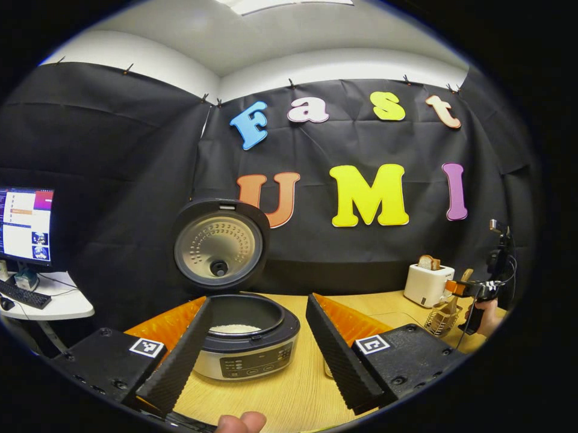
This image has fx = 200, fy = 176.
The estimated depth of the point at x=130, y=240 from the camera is 66.2 centimetres.
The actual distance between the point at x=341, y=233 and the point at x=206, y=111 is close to 120.5 centimetres.
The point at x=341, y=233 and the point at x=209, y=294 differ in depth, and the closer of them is the point at x=209, y=294.
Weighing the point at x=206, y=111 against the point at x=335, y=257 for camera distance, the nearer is the point at x=335, y=257.
